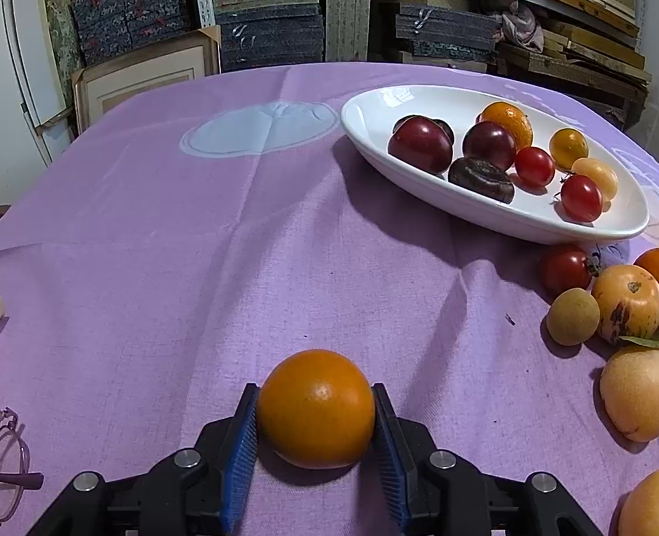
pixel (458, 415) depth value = 118mm
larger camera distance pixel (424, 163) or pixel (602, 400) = pixel (424, 163)
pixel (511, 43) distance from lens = 1095mm
